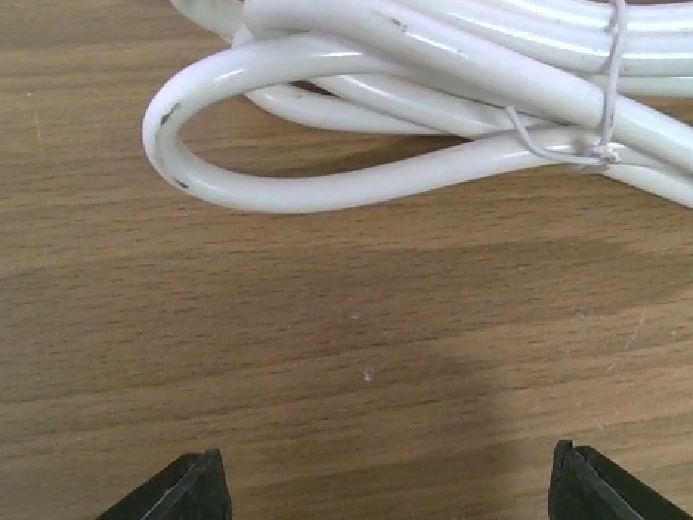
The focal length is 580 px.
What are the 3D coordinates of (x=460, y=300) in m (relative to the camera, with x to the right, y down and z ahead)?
(0.024, 0.008, 0.119)

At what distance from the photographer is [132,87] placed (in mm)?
133

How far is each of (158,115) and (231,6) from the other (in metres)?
0.025

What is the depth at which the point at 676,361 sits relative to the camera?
114mm

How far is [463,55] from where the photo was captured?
0.304ft

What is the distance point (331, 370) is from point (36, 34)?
0.334 feet

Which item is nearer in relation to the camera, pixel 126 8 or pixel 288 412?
pixel 288 412

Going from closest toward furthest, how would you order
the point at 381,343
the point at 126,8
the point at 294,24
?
the point at 294,24
the point at 381,343
the point at 126,8

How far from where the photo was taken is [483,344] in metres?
0.116

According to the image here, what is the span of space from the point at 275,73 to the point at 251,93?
2.5 centimetres

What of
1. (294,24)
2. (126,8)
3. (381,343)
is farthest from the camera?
(126,8)

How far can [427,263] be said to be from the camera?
121 millimetres

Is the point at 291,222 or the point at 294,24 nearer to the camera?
the point at 294,24

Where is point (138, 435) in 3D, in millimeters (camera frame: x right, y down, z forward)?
(-40, 34, 112)

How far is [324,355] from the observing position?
11.6 centimetres

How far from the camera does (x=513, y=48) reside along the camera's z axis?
0.324 ft

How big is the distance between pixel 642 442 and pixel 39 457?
11.7cm

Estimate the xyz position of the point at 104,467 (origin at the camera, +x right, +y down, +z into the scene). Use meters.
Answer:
(-0.046, 0.039, 0.111)

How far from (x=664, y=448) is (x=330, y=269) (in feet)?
0.250

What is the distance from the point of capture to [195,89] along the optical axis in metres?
0.099

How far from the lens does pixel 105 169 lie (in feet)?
0.419

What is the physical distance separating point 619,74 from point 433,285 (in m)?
0.052
